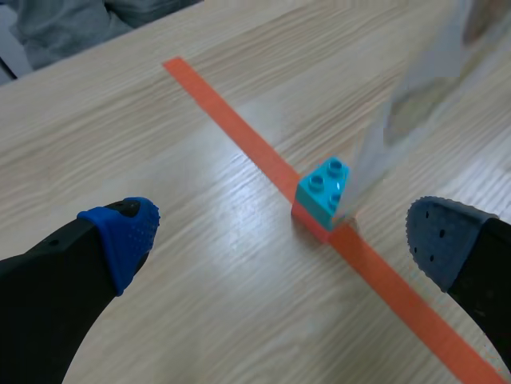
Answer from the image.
width (the block) (centimetres)	2.6
real length of the block (centimetres)	3.7
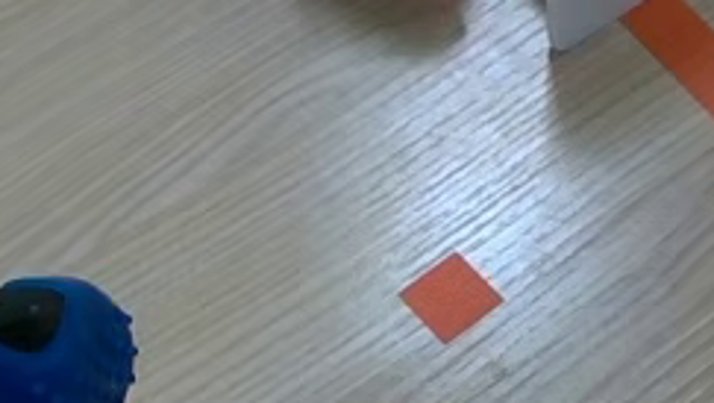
width (the small red square) (centimetres)	2.1
